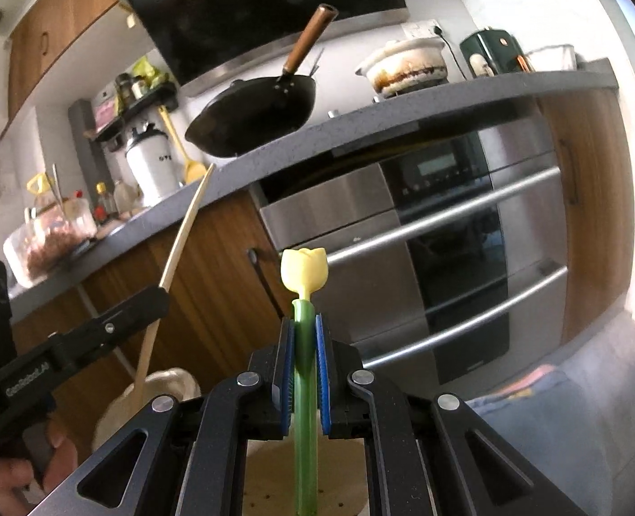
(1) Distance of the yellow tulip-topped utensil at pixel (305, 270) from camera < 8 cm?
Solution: No.
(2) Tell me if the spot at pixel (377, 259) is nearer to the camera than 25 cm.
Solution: No.
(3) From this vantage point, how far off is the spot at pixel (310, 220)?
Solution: 43.0 cm.
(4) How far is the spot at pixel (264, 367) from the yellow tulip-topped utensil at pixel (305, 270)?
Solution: 6.1 cm.
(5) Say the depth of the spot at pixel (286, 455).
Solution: 11.6 cm.
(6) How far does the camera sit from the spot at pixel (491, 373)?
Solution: 53.4 cm.
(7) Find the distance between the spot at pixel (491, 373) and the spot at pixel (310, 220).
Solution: 55.6 cm.
